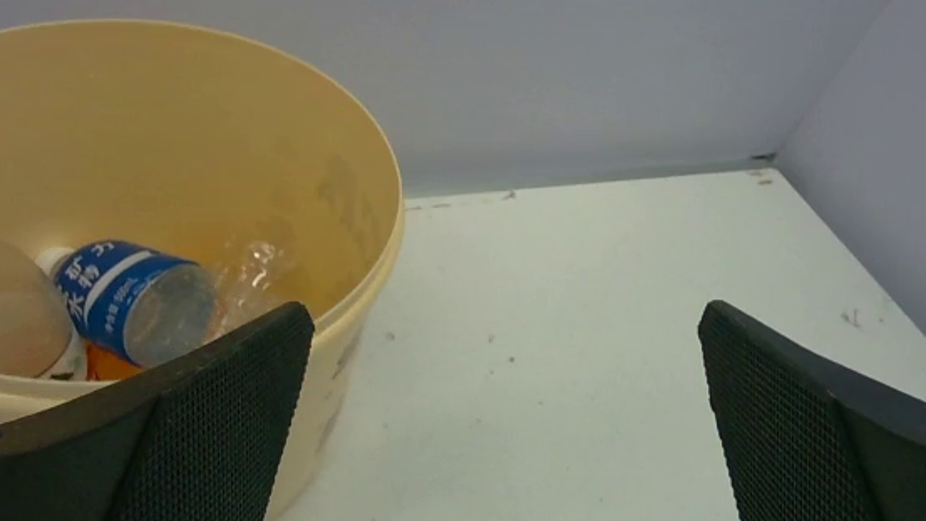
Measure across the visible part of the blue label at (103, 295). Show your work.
True size ≈ 5.6 cm
Edges: (80, 334), (134, 245)
Size in the image = √((134 − 80)² + (334 − 245)²) = 104 px
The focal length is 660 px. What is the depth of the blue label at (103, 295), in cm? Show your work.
Depth = focal length × true size / size in the image = 660 × 5.6 / 104 = 35.5 cm
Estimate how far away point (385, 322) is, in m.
0.57
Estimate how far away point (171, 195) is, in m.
0.43
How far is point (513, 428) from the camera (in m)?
0.54
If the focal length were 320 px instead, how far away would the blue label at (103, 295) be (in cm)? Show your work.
Depth = focal length × true size / size in the image = 320 × 5.6 / 104 = 17.2 cm
